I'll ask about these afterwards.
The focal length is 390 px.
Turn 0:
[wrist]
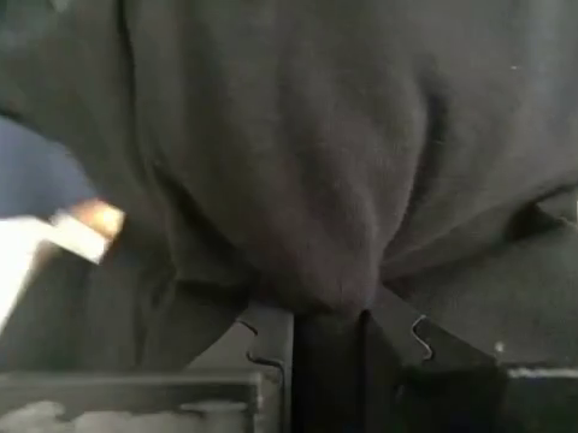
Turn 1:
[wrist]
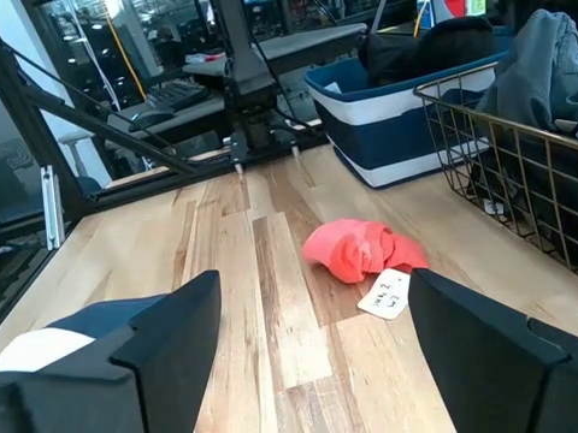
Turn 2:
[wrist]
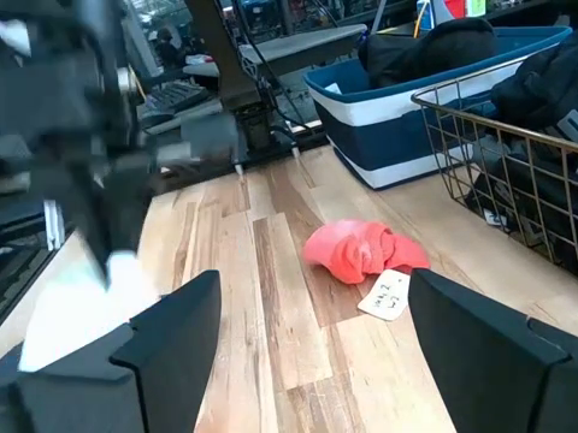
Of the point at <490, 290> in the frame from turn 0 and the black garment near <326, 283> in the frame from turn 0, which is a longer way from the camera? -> the point at <490, 290> in the frame from turn 0
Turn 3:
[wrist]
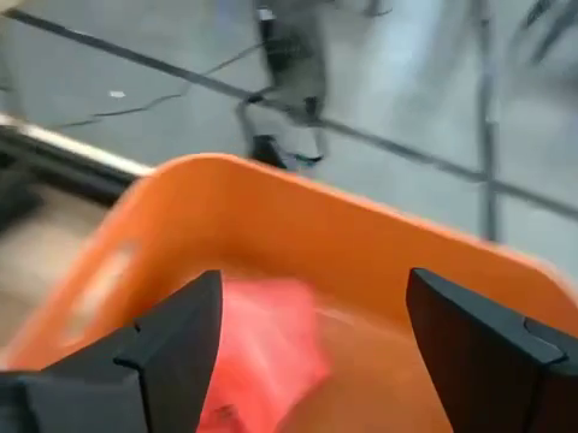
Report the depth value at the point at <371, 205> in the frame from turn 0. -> around 8.3cm
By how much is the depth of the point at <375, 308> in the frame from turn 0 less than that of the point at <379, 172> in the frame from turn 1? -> 41.5cm
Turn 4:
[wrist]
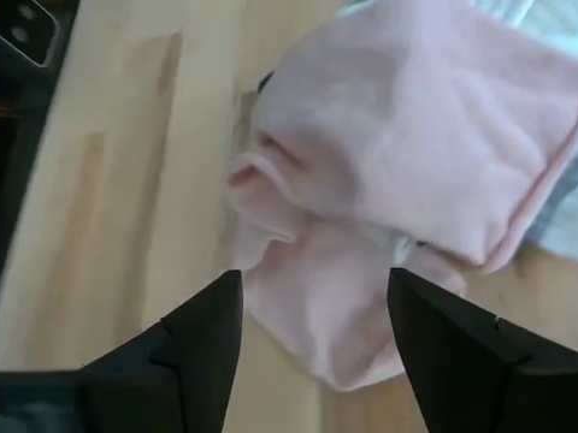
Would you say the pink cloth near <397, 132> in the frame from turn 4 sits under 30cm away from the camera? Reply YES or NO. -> YES
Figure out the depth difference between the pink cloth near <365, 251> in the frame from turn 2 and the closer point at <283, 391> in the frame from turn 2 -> around 6.7cm
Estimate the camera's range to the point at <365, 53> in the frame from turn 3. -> around 221.2cm
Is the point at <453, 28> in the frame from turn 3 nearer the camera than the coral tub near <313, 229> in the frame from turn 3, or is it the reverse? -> the coral tub near <313, 229> in the frame from turn 3
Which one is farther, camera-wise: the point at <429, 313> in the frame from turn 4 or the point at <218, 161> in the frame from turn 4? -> the point at <218, 161> in the frame from turn 4
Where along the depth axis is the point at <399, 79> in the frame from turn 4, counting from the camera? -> around 14.7cm
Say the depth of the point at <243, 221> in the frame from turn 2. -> around 54.8cm
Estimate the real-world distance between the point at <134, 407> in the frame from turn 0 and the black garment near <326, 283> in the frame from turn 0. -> around 4.9cm
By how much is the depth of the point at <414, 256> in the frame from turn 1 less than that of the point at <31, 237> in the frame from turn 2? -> 42.2cm
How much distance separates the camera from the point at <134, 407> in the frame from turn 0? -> around 3.5cm
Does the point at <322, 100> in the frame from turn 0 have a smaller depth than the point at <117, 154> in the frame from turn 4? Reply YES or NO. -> YES
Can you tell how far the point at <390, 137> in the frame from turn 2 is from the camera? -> around 46.7cm
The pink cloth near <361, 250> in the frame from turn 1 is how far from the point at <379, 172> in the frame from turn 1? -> around 18.3cm
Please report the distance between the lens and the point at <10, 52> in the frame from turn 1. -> around 61.9cm
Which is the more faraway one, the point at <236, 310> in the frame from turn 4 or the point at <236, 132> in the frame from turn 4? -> the point at <236, 132> in the frame from turn 4
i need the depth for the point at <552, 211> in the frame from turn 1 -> around 29.2cm
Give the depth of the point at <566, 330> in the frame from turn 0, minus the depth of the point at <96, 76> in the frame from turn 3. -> -147.6cm
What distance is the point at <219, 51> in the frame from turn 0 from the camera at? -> around 7.8cm
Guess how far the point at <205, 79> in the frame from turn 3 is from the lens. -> around 174.4cm
